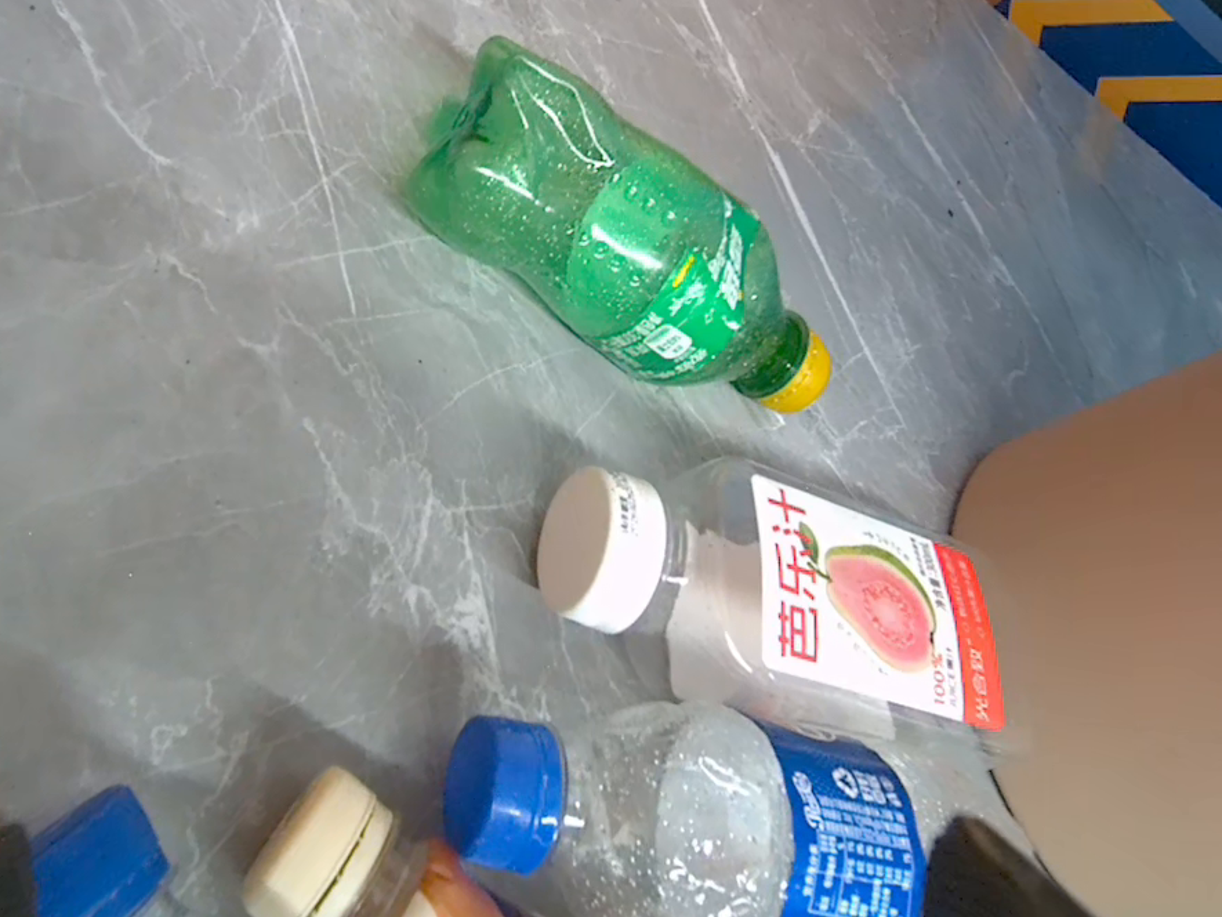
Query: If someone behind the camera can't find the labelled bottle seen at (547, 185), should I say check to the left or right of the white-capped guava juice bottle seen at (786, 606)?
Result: left
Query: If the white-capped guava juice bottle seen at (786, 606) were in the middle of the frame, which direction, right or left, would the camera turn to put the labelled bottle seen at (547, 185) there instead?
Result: left
